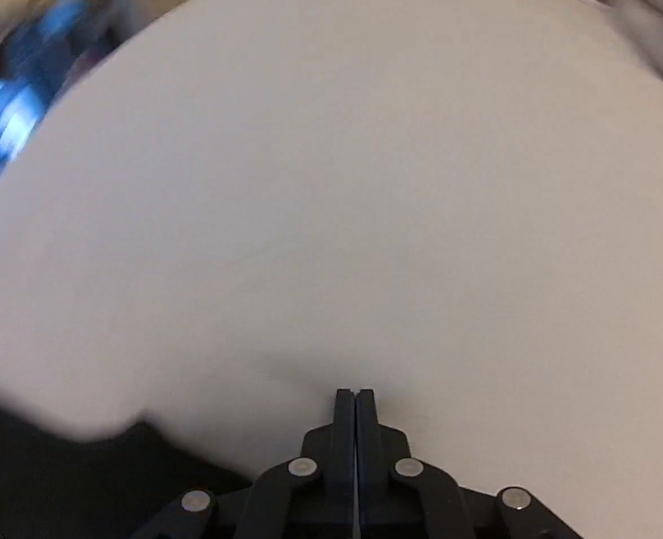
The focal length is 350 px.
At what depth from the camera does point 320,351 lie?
156mm

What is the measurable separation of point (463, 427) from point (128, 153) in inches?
10.90

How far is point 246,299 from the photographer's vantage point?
16.6 cm

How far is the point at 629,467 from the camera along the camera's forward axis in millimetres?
123

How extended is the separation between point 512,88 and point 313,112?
18.5cm

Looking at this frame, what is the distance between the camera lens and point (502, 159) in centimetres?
21.1

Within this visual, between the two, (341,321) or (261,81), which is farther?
(261,81)

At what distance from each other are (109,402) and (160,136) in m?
0.184

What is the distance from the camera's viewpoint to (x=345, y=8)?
13.31 inches

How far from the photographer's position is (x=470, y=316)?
163mm

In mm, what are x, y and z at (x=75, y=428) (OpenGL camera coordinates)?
(-141, -80, -136)

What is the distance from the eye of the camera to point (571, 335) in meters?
0.158

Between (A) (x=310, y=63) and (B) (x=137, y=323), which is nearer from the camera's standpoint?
(B) (x=137, y=323)

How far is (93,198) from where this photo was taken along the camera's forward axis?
0.655ft

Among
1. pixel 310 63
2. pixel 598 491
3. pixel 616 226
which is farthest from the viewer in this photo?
pixel 310 63

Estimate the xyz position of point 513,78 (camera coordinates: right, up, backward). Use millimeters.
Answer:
(170, 189, -267)

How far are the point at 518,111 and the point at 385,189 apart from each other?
15.8 cm

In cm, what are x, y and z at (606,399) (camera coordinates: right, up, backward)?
(15.6, -7.0, -14.2)

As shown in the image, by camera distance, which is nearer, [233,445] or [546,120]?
[233,445]

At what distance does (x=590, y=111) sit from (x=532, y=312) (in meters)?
0.263

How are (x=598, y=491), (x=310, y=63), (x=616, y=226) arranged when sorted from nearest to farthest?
(x=598, y=491) → (x=616, y=226) → (x=310, y=63)

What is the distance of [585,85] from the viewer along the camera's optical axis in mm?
286

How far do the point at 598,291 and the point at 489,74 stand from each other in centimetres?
22.1
